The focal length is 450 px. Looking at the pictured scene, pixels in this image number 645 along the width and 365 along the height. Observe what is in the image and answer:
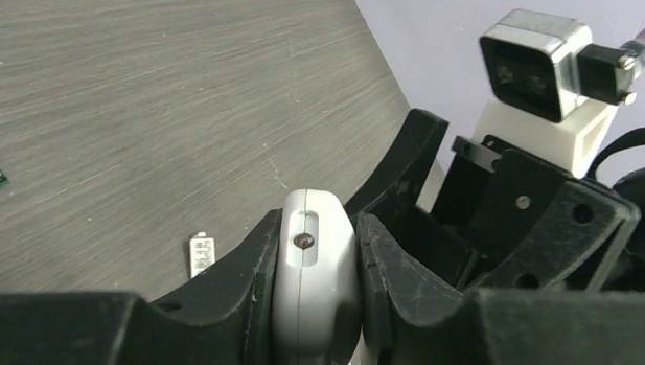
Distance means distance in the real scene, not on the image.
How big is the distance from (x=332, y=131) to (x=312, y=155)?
65mm

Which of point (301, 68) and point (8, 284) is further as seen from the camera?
point (301, 68)

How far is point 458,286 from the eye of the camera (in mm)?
217

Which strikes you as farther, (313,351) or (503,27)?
(503,27)

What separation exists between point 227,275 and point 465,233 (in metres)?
0.156

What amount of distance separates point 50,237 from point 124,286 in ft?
0.209

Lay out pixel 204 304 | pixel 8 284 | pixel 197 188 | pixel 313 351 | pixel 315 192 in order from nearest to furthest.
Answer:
pixel 204 304 < pixel 313 351 < pixel 315 192 < pixel 8 284 < pixel 197 188

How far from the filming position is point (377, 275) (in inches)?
3.59

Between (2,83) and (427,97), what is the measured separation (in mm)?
630

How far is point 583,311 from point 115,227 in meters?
0.372

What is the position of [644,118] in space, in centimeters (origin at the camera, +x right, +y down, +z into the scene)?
(47.6, -9.4, 65.3)

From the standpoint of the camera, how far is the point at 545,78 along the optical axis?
185 millimetres

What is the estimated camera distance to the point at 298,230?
113 mm

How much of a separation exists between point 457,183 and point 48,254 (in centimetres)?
28.0

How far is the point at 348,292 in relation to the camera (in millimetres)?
104

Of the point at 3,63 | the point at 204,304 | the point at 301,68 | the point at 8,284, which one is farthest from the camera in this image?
the point at 301,68

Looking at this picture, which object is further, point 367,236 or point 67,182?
point 67,182

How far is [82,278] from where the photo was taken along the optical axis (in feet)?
1.081

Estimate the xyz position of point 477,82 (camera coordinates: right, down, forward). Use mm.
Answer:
(258, -168, 743)

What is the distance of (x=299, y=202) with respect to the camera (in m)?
0.121

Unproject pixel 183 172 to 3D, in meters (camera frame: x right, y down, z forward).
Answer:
(-0.128, -0.010, 0.418)

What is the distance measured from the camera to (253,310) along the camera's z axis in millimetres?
81

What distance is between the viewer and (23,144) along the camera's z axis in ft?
1.072
